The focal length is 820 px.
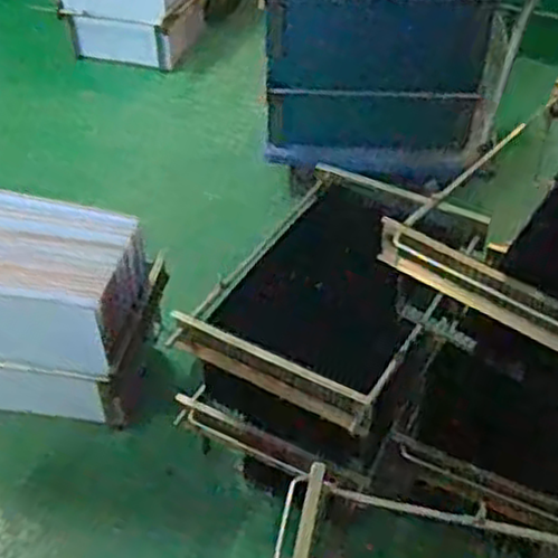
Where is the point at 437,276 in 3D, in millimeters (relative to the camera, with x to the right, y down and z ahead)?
(274, -4, 1416)

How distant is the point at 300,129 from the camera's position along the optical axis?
255.8 centimetres

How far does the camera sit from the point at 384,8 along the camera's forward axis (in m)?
2.425

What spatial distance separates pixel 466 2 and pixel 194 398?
1433mm

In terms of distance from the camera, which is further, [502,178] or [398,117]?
[398,117]

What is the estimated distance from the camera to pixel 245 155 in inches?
109.84

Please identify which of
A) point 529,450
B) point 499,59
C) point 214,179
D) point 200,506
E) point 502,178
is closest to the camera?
point 529,450

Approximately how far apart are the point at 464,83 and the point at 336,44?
0.405 m

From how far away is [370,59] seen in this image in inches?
97.66

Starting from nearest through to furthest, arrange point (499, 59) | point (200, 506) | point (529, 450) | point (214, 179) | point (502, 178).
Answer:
point (529, 450) → point (200, 506) → point (502, 178) → point (499, 59) → point (214, 179)

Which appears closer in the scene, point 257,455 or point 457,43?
point 257,455

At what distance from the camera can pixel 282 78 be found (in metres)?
2.501

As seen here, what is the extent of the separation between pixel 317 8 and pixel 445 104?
48.7 cm

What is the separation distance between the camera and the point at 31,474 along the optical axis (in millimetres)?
1846

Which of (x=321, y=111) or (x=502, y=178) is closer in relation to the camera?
(x=502, y=178)

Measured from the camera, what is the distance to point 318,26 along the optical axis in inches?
96.29

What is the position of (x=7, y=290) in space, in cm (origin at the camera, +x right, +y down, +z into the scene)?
(-61.1, 2.5, 182.2)

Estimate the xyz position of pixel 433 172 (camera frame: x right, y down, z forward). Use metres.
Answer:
(0.479, -0.330, 2.530)

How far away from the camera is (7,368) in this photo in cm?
185.6

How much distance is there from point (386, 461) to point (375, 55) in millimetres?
1318

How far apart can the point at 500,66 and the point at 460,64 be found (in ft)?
0.381

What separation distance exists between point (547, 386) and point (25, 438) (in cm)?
115.9

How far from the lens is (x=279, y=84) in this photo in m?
2.503
